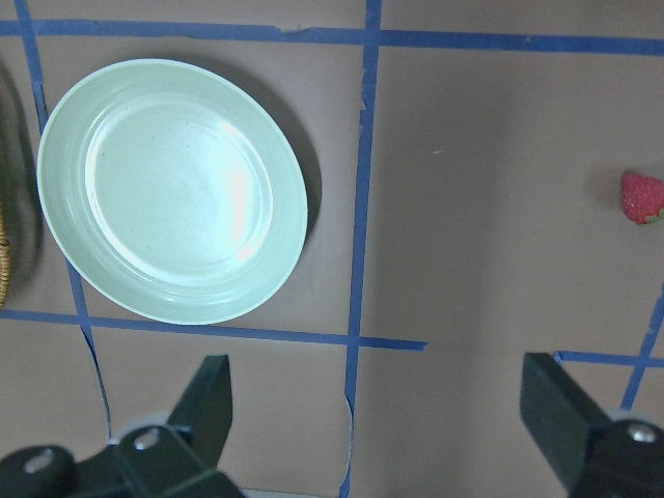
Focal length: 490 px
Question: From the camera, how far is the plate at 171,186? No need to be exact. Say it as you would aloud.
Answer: Three hundred sixty-five millimetres.

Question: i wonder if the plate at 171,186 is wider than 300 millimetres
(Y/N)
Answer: N.

